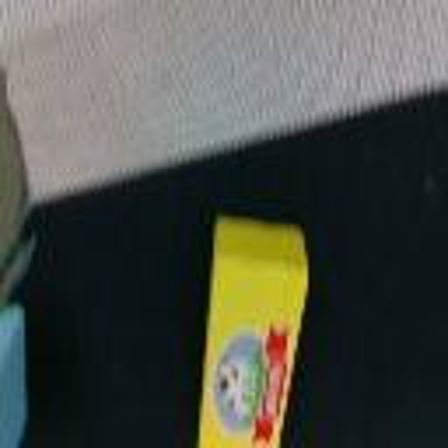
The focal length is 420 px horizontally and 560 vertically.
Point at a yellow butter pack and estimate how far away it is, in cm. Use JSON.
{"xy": [260, 334], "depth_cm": 16.6}
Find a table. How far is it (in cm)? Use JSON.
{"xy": [376, 264], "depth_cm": 17.7}
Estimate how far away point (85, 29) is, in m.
0.145
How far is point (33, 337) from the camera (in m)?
0.193
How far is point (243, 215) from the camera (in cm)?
17.0
